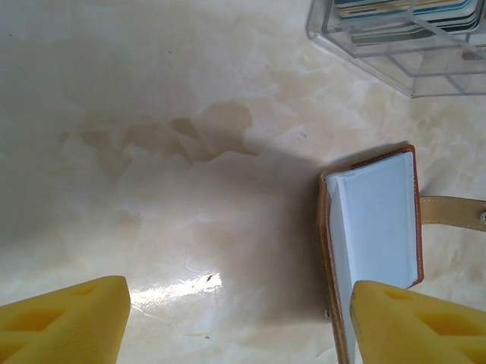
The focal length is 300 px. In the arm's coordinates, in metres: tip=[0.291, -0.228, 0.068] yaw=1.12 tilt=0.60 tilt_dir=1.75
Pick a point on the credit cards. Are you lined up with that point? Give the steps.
Credit cards: at (409, 12)
Where the gripper would land if lowered vertically: (185, 245)
Offset right in the picture: about 0.087 m
Offset up in the picture: about 0.104 m
Picture right, in the arm's axes = (cos(yaw), sin(yaw)) = (cos(1.12), sin(1.12)) = (0.436, 0.900)
Picture up, in the arm's axes = (-sin(yaw), cos(yaw)) = (-0.900, 0.436)
Move = offset right * picture right + offset up * picture up = 0.087 * (0.436, 0.900) + 0.104 * (-0.900, 0.436) = (-0.056, 0.124) m
Goal = tip + move = (0.291, -0.228) + (-0.056, 0.124) = (0.235, -0.104) m
Distance to move = sqrt((-0.056)^2 + 0.124^2) = 0.136 m
Lined up (within 0.02 m)? 0.136 >= 0.02, so no
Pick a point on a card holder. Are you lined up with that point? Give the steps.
Card holder: at (376, 221)
Where the gripper would land if lowered vertically: (185, 245)
Offset right in the picture: about 0.117 m
Offset up in the picture: about 0.001 m
Picture right, in the arm's axes = (cos(yaw), sin(yaw)) = (cos(1.12), sin(1.12)) = (0.436, 0.900)
Picture up, in the arm's axes = (-sin(yaw), cos(yaw)) = (-0.900, 0.436)
Move = offset right * picture right + offset up * picture up = 0.117 * (0.436, 0.900) + 0.001 * (-0.900, 0.436) = (0.050, 0.106) m
Goal = tip + move = (0.291, -0.228) + (0.050, 0.106) = (0.341, -0.122) m
Distance to move = sqrt(0.050^2 + 0.106^2) = 0.117 m
Lined up (within 0.02 m)? 0.117 >= 0.02, so no
